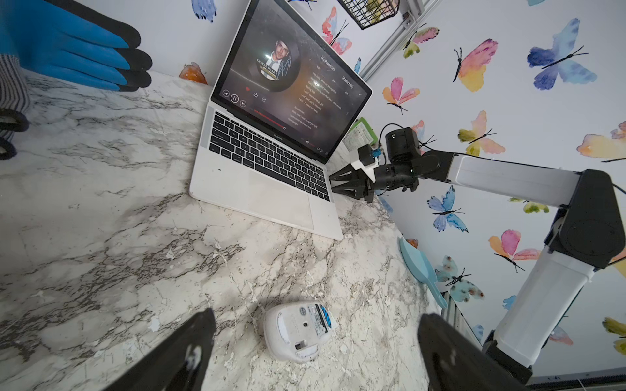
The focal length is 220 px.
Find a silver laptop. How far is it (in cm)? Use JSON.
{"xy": [290, 96], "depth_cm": 45.4}
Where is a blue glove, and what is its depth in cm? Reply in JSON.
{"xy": [70, 44], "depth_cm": 23.8}
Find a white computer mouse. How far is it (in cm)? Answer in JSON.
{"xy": [298, 325], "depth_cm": 27.3}
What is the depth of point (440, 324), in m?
0.08
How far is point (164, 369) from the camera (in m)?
0.07
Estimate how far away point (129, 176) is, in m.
0.26
